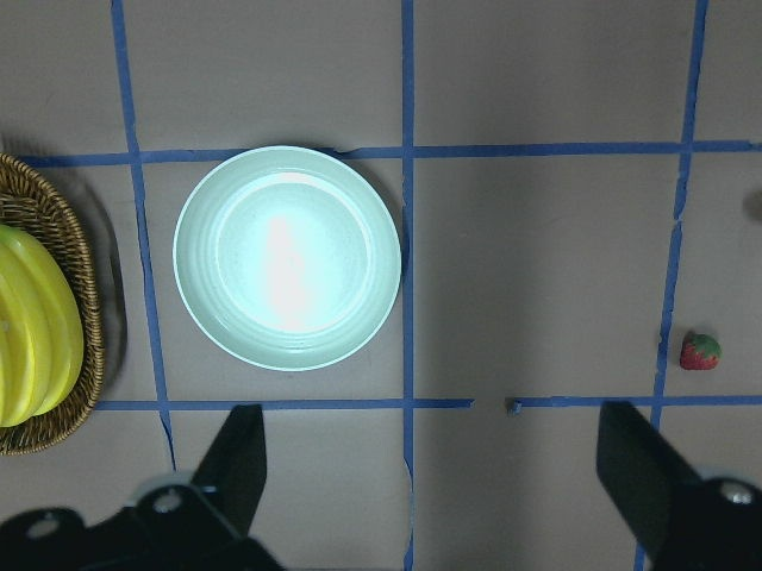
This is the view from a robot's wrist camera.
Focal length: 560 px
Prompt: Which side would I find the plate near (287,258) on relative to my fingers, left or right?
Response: left

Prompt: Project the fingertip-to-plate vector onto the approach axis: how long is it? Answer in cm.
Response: 33.8

